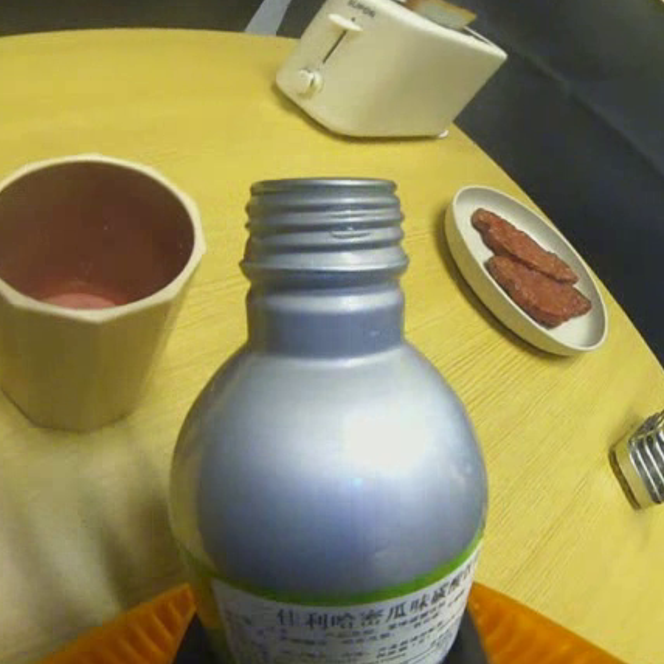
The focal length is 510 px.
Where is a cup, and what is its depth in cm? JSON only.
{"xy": [87, 244], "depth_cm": 22.1}
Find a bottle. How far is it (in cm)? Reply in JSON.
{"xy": [329, 461], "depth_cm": 7.6}
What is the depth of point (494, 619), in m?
0.113
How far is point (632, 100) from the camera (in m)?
0.509
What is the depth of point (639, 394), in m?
0.458
